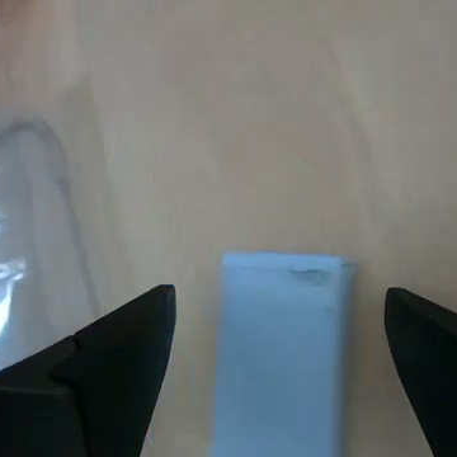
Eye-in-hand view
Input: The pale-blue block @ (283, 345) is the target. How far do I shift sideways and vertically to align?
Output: Adjust 0.001 meters to the right and 0.009 meters down.
